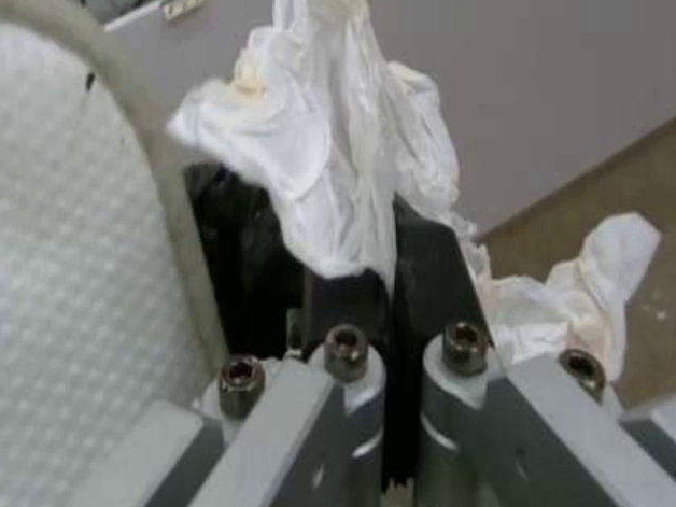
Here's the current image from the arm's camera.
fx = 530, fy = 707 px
* **depth order point x=412, y=148 vs point x=545, y=156 - farther:** Point x=545, y=156
* **point x=444, y=391 z-depth:** 8.8 centimeters
* **distant one of point x=478, y=50, point x=649, y=136:** Point x=649, y=136
